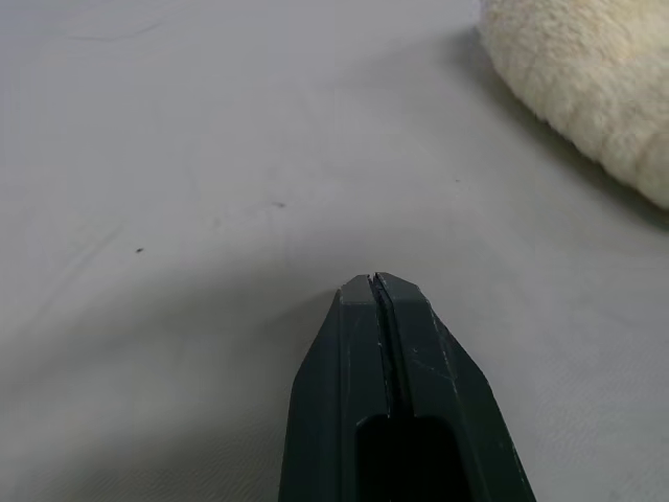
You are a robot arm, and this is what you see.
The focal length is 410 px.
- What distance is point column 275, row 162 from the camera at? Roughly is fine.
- 14 centimeters.
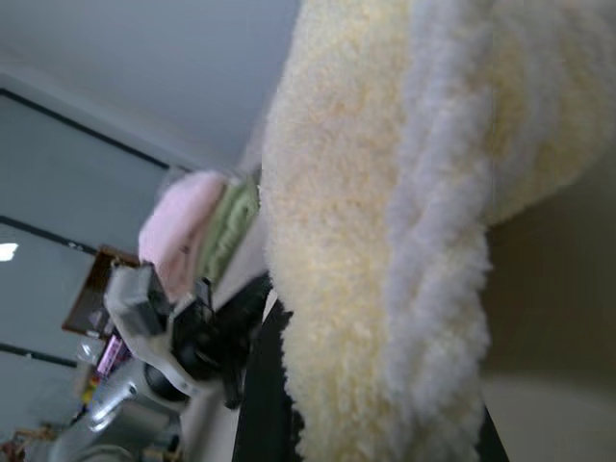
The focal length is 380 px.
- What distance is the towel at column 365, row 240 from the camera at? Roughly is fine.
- 6 centimeters.
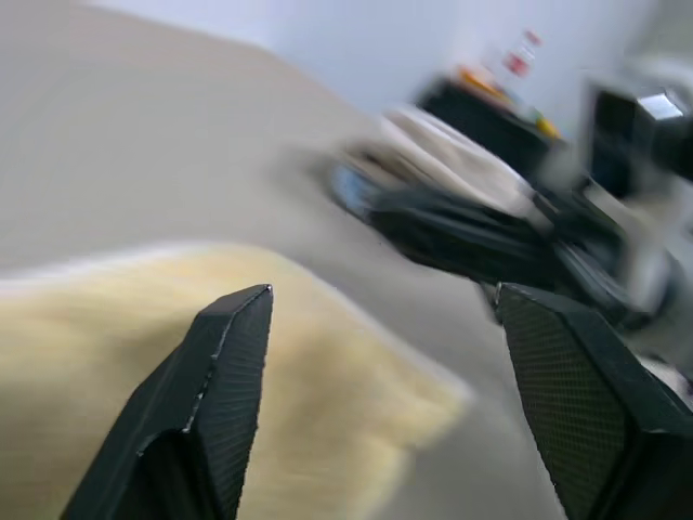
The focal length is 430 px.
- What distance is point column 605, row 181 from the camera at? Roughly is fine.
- 17 centimeters.
